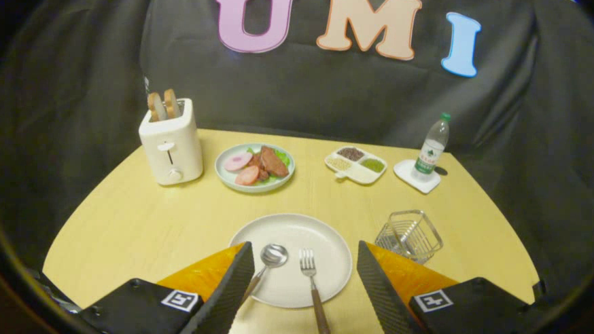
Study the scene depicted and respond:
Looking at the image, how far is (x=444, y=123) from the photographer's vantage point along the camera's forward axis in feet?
1.588

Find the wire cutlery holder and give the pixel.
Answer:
(408, 235)

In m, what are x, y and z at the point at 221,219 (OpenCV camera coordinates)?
(-0.153, 0.121, 0.419)

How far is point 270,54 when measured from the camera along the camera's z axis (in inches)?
25.64

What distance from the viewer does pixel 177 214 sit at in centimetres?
41.3

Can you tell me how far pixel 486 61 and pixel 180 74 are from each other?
119.6 cm

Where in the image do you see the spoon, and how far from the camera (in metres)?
[269, 261], 0.329 metres

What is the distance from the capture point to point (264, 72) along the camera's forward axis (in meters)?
0.692

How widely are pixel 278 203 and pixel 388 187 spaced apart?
29.2 cm

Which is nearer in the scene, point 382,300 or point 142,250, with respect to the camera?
point 382,300

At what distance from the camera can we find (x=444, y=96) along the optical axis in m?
0.668

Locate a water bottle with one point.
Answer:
(431, 149)

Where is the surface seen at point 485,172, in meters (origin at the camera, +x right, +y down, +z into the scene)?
(0.858, 0.039, 0.751)

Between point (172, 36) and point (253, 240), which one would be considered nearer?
point (253, 240)

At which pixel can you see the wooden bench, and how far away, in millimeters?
(145, 224), 370 millimeters

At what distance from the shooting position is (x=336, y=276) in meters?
0.307

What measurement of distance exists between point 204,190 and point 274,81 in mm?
475

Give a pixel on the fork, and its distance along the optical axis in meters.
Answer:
(312,288), 0.286 meters

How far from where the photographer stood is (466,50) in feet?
1.753

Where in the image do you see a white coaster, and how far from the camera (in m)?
(416, 177), 0.582 m

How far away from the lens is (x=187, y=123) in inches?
16.98

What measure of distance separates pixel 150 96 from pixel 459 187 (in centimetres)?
90.1

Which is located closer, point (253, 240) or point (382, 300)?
point (382, 300)
